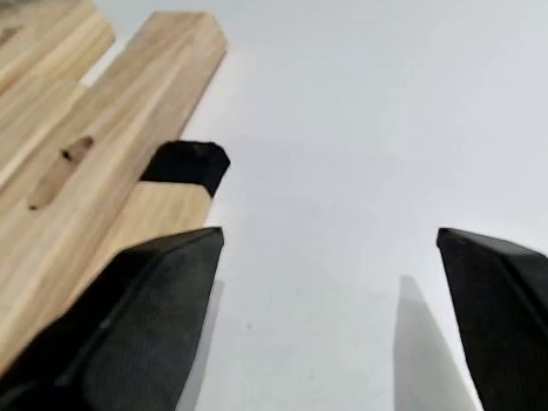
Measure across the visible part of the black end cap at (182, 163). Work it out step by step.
Physical span ≈ 2.7 cm
Edges: (153, 156), (224, 173)
Span in the image = √((224 − 153)² + (173 − 156)²) = 73 px
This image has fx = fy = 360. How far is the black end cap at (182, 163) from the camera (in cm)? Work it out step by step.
Distance from the camera = focal length × physical span / span in the image = 360 × 2.7 / 73 = 13.3 cm
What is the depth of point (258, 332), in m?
0.10
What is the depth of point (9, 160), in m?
0.12
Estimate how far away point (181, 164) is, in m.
0.13
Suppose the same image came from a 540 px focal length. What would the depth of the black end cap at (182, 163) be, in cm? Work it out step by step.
Distance from the camera = focal length × physical span / span in the image = 540 × 2.7 / 73 = 20.0 cm
